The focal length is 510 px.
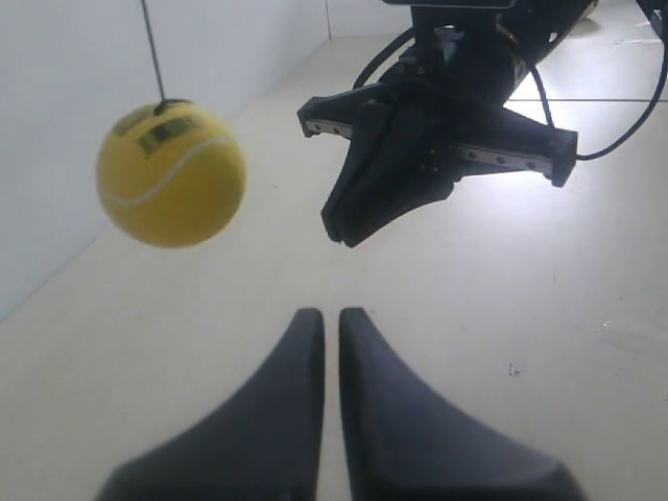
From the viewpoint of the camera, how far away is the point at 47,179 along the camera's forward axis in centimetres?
52.6

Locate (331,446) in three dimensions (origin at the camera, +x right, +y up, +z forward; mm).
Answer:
(0, -149, 353)

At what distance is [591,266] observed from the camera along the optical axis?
47.0 cm

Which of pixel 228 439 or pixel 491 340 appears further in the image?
pixel 491 340

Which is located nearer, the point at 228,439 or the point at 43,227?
the point at 228,439

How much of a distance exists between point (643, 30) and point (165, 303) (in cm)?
100.7

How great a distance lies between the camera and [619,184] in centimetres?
57.5

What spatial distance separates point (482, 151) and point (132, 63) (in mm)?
507

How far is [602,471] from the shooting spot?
318 millimetres

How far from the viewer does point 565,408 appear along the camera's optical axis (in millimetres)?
355

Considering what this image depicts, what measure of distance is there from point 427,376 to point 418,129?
20.7 cm

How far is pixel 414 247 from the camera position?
1.710 feet

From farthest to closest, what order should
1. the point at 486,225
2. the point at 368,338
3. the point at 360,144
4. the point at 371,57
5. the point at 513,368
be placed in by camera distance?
the point at 371,57, the point at 486,225, the point at 513,368, the point at 360,144, the point at 368,338

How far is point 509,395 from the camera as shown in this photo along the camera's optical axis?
368 mm

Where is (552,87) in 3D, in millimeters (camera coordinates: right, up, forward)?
(351, 223, 824)

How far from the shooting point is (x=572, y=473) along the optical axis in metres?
0.319

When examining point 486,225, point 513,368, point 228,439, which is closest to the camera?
point 228,439

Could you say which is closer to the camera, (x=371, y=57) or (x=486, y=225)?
(x=486, y=225)

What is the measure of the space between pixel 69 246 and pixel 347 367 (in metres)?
0.558

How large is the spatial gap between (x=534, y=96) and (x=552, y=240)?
37.0 centimetres

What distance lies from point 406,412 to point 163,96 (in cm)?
68.9

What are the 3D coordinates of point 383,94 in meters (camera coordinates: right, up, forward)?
(0.028, 0.073, 0.281)

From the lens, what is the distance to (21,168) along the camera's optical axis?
1.621 ft
